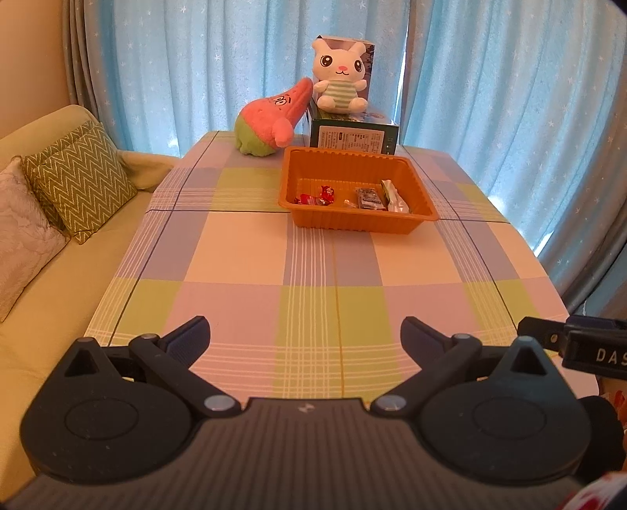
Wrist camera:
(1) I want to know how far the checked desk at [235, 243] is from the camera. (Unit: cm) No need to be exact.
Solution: Roughly 47 centimetres.
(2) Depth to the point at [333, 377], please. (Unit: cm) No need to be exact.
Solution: I'd estimate 31 centimetres.
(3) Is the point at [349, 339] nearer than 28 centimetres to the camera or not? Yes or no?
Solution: no
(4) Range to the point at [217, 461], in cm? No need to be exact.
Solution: 4 centimetres, roughly.
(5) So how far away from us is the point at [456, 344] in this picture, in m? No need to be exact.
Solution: Roughly 0.09 metres from the viewpoint.
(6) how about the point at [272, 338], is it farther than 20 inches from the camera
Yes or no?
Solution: no
